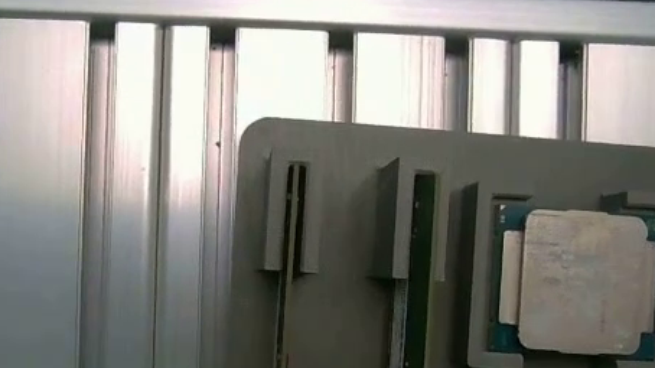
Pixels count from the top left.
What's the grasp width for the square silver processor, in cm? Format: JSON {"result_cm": 4.3}
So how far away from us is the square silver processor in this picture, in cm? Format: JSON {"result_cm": 17.1}
